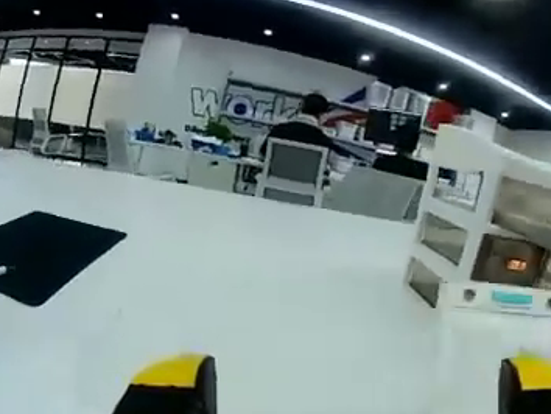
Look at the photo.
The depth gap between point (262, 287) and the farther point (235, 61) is four hundred sixty-four centimetres.
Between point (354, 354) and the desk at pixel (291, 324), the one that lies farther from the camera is the desk at pixel (291, 324).
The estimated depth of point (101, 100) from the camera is four hundred ninety-seven centimetres.
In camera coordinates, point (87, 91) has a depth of four hundred ninety-seven centimetres.
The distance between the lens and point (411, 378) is twenty-five centimetres.
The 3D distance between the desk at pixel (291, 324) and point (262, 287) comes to nine centimetres.
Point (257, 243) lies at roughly sixty centimetres from the camera.
